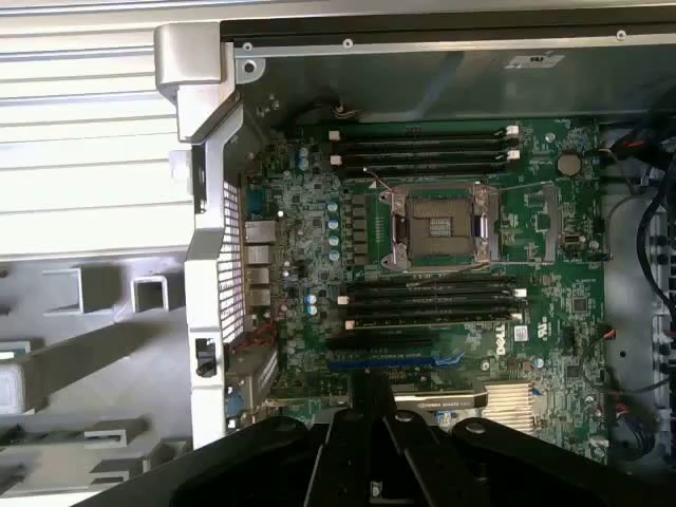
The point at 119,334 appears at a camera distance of 0.356 meters.
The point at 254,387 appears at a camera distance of 0.259 meters.
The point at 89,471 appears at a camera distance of 0.368 meters.
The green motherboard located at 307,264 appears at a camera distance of 0.363 meters.
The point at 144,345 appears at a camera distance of 0.371 meters.
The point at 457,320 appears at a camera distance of 0.349 meters.
